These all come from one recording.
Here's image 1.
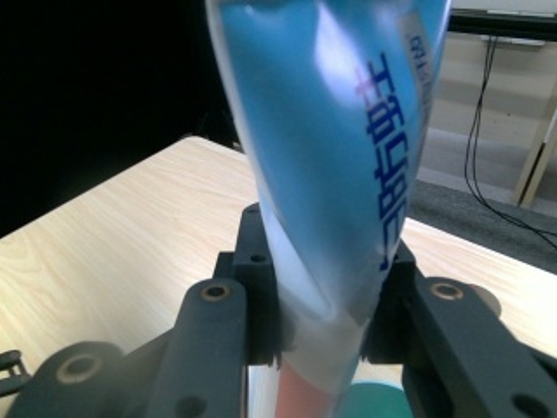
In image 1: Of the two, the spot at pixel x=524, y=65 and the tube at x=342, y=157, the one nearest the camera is the tube at x=342, y=157.
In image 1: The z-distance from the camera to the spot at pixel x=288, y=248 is 3 inches.
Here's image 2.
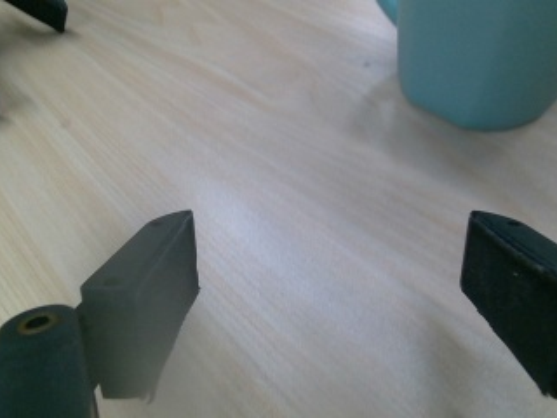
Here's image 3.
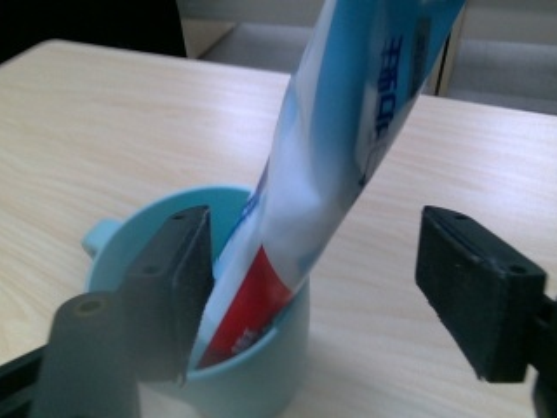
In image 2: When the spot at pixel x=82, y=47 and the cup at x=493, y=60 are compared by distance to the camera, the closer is the cup at x=493, y=60.
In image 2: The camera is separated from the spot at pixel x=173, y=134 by 7 inches.
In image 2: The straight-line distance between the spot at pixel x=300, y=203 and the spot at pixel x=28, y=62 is 8 inches.
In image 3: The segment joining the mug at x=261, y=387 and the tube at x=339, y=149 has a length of 4 inches.
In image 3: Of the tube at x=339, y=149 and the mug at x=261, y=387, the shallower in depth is the tube.
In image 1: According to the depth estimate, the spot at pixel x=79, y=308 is 17 inches from the camera.
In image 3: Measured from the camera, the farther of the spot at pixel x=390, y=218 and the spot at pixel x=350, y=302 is the spot at pixel x=390, y=218.
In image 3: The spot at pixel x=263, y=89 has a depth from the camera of 16 inches.
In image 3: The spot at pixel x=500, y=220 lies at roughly 10 inches from the camera.
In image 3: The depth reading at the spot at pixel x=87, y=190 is 13 inches.
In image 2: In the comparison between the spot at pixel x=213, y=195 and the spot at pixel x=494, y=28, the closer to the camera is the spot at pixel x=494, y=28.
